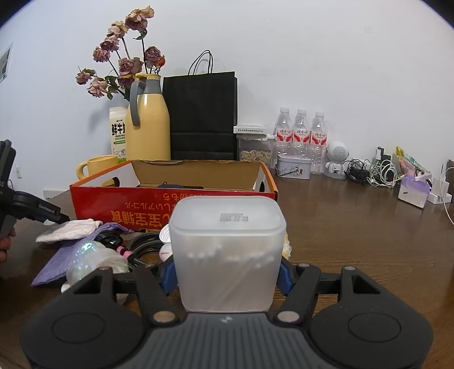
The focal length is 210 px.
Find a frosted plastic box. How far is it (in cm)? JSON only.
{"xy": [228, 250], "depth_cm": 9.4}
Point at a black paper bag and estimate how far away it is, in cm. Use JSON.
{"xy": [203, 113], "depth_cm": 62.6}
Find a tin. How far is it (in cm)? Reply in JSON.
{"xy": [292, 167], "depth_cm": 62.3}
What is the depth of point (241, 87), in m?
0.677
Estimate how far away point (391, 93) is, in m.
0.569
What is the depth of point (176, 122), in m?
0.654
